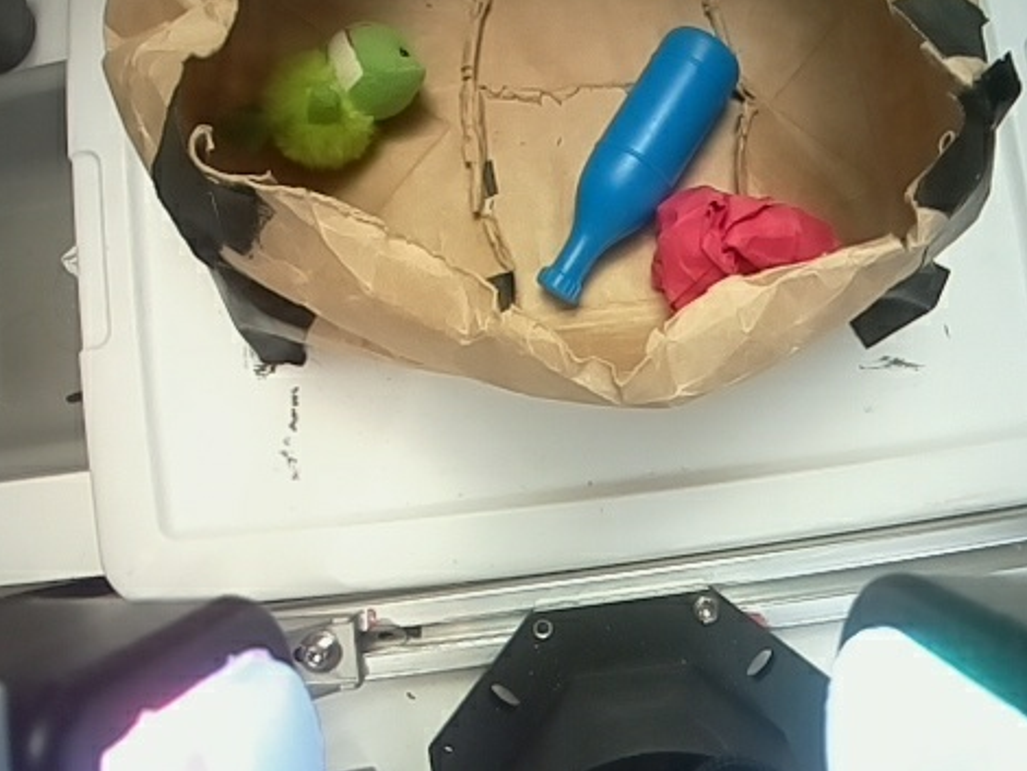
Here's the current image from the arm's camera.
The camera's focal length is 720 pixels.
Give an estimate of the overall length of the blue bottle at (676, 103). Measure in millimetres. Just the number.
110
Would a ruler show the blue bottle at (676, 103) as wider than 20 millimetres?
yes
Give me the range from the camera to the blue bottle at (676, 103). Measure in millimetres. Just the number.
260
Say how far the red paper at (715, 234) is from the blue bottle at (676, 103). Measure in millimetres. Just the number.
57
